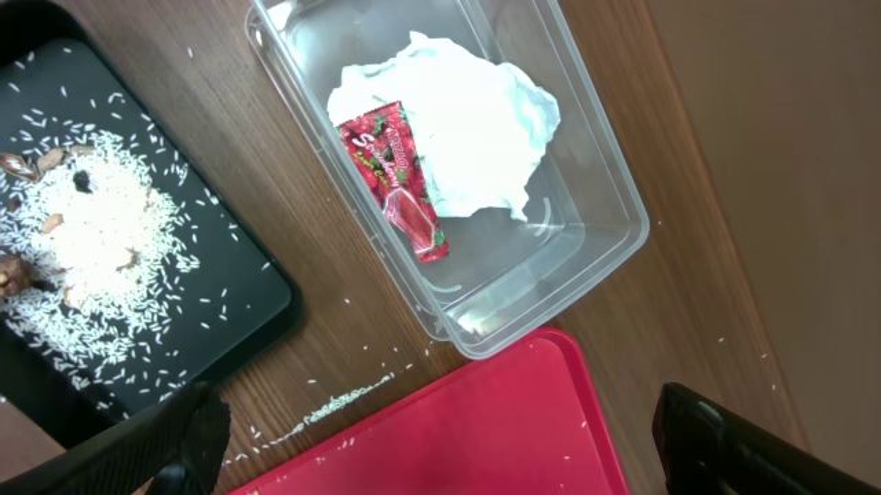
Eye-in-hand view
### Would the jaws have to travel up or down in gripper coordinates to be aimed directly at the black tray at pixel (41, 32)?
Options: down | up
up

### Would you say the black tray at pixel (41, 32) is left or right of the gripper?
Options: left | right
left

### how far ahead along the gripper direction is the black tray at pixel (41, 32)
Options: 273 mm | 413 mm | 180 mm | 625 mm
273 mm

